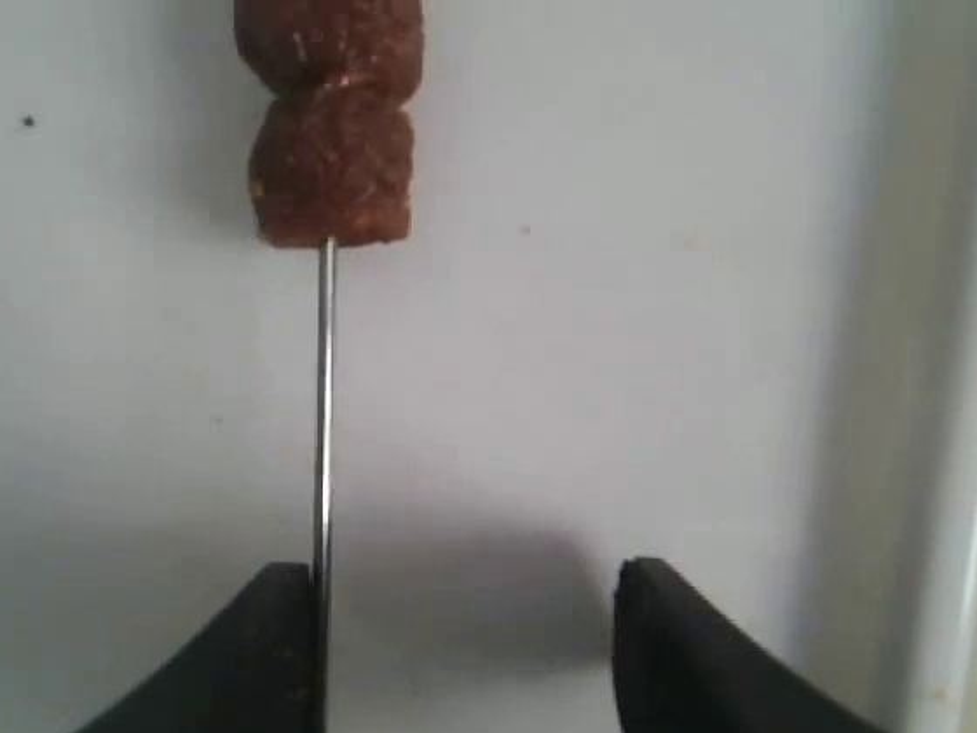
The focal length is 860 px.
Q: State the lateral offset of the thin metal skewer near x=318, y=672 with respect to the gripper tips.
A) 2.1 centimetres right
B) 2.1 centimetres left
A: B
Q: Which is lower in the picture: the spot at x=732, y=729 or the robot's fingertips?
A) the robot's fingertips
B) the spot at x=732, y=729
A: B
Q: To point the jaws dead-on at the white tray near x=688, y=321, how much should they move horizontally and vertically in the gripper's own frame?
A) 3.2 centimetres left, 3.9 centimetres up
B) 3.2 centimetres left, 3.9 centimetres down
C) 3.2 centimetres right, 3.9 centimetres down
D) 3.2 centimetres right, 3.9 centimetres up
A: D
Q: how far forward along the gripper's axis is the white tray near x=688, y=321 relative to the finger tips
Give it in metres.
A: 0.018 metres
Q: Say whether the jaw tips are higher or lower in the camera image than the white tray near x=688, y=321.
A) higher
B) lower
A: B
